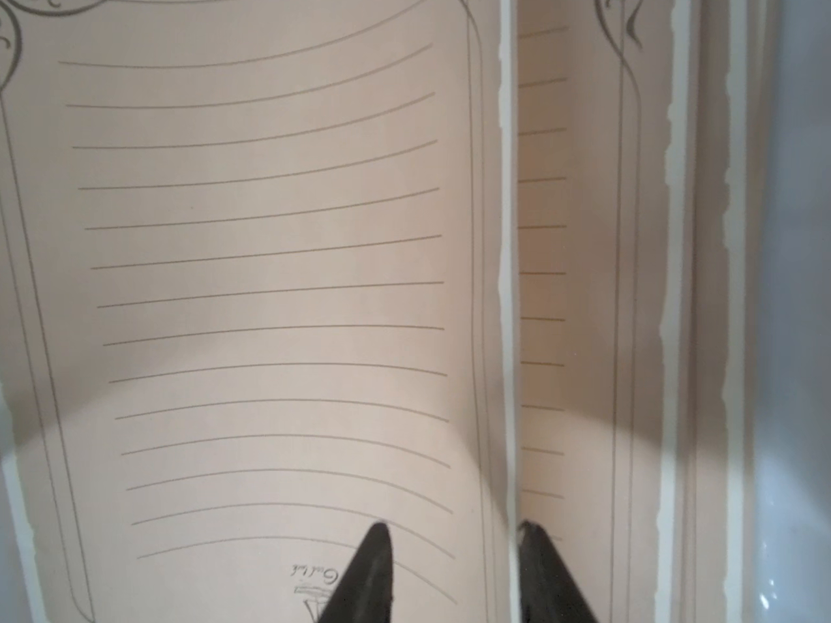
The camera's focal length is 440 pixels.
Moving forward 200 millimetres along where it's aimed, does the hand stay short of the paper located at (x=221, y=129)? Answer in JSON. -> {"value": false}
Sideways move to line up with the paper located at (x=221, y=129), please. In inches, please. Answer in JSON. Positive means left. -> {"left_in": 2.7}
